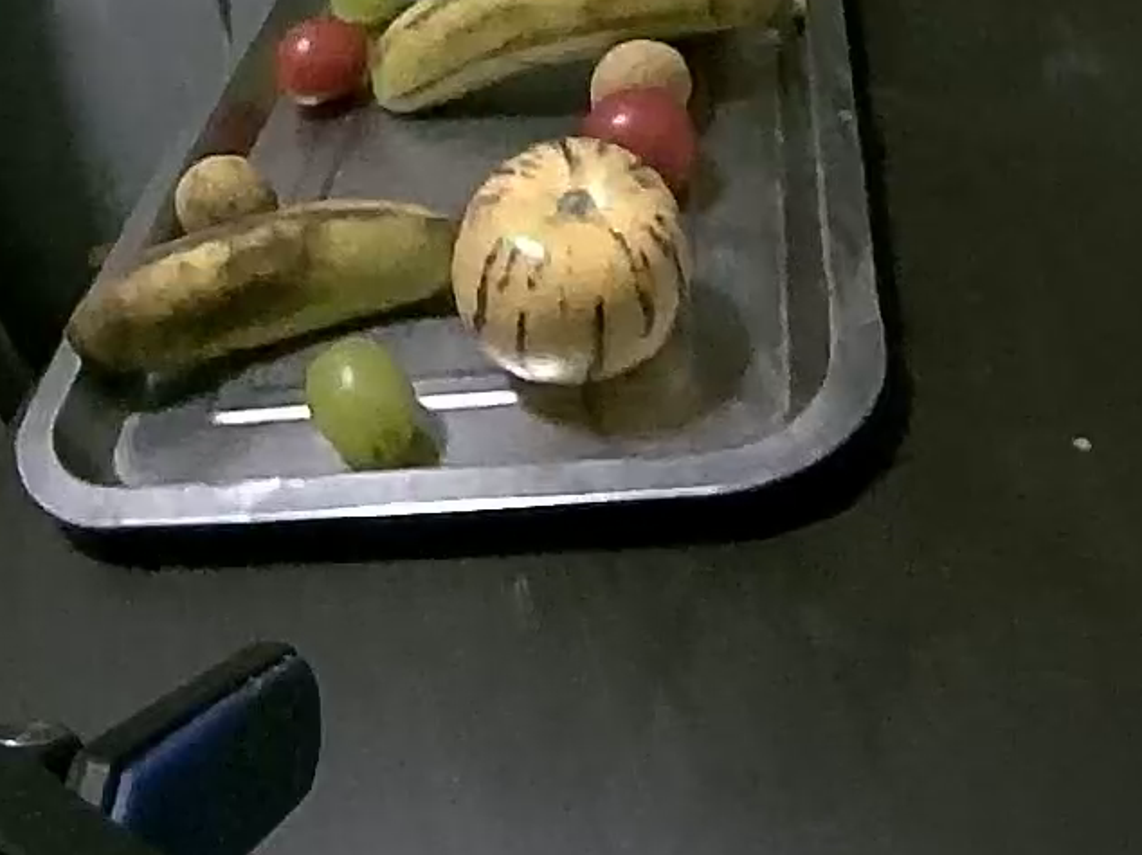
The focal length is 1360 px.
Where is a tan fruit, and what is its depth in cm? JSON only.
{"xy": [571, 240], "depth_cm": 27.7}
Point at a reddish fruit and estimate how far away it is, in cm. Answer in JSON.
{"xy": [321, 53], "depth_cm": 40.9}
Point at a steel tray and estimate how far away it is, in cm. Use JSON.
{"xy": [771, 369], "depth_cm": 30.8}
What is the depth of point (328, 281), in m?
0.324
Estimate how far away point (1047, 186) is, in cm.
35.1
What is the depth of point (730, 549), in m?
0.270
